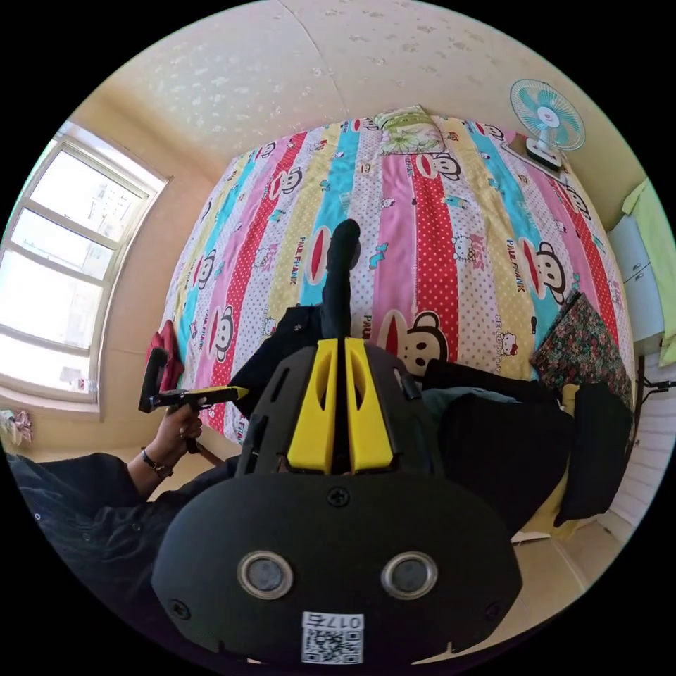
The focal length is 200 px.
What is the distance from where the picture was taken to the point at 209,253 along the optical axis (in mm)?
838

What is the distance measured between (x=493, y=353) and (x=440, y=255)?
309 millimetres

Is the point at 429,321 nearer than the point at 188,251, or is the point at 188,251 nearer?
the point at 429,321

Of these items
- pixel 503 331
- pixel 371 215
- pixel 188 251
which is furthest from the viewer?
pixel 188 251

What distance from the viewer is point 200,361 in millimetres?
746

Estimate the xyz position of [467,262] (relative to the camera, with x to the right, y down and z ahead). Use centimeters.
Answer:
(36.5, -23.6, 46.0)

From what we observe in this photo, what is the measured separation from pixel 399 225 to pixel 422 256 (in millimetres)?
140

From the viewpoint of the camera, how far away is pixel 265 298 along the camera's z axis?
0.66 metres

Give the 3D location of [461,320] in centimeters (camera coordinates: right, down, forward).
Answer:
(32.3, -6.5, 45.6)

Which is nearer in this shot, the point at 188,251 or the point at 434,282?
the point at 434,282

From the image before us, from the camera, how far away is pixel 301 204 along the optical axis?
68.1 cm

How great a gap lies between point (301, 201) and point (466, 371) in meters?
0.85

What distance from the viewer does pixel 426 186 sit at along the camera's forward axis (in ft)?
1.76

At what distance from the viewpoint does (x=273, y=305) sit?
2.105 feet

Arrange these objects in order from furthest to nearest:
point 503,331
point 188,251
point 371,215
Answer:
point 188,251 → point 371,215 → point 503,331

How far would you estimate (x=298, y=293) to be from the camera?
62.1cm

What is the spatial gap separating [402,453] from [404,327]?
18.79 inches

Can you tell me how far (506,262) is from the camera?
1.403 feet

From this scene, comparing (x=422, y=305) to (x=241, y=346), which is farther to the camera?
(x=241, y=346)

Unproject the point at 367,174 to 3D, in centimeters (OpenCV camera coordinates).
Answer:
(12.0, -70.0, 62.5)

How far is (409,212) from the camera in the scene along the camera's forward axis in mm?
540

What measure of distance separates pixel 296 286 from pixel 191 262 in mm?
800

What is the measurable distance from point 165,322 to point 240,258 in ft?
2.20
